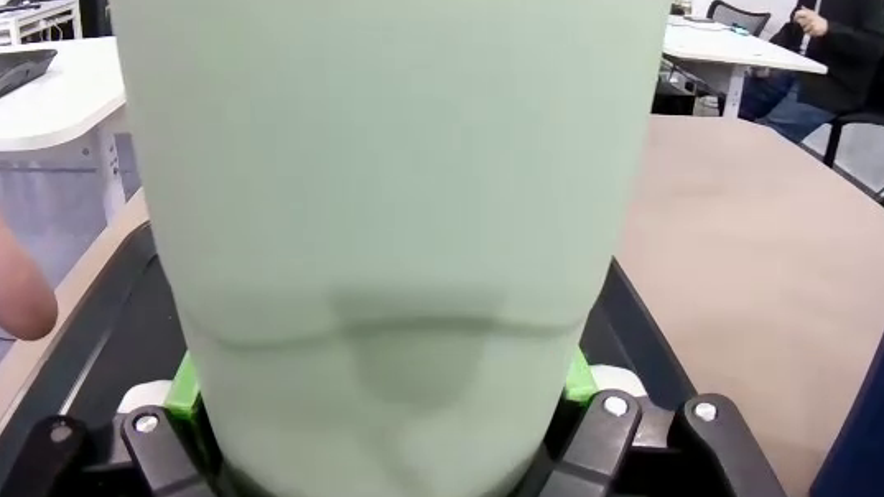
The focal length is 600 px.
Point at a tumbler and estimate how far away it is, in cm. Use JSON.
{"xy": [382, 167], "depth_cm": 6.7}
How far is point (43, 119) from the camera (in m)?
0.581
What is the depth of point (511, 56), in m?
0.062
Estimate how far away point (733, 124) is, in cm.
56.2
